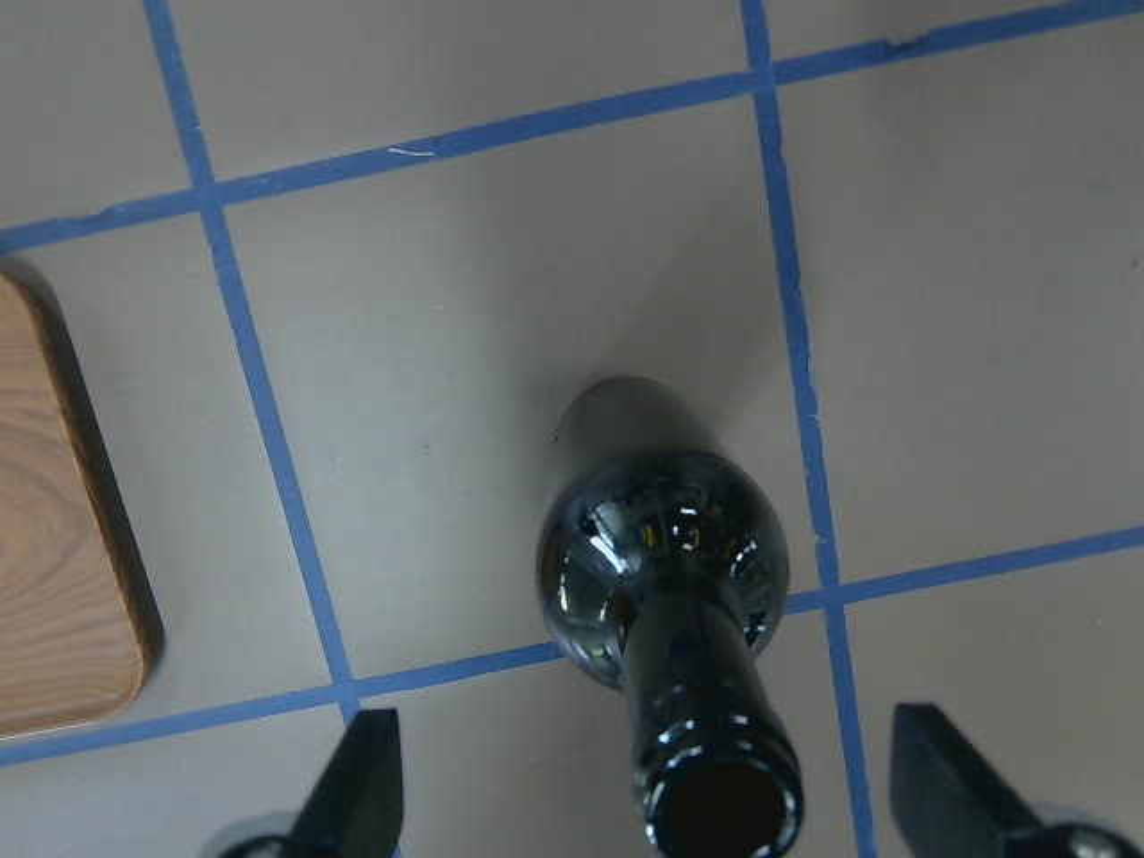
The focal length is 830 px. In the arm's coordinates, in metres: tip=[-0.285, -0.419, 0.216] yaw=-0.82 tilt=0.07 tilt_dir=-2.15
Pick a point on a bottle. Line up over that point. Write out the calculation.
Bottle: pixel (662, 567)
Where the gripper would land: (641, 729)
Error right in the picture ~ 0.010 m
Error up in the picture ~ 0.014 m
Picture right, in the arm's axes = (cos(yaw), sin(yaw)) = (cos(-0.82), sin(-0.82)) = (0.682, -0.731)
Picture up, in the arm's axes = (-sin(yaw), cos(yaw)) = (0.731, 0.682)
Move = error right * picture right + error up * picture up = 0.010 * (0.682, -0.731) + 0.014 * (0.731, 0.682) = (0.017, 0.002) m
Target = tip + move = (-0.285, -0.419) + (0.017, 0.002) = (-0.268, -0.417) m
Distance to move = sqrt(0.017**2 + 0.002**2) = 0.017 m
Lined up before moving (within 0.02 m)? 0.017 < 0.02, so yes
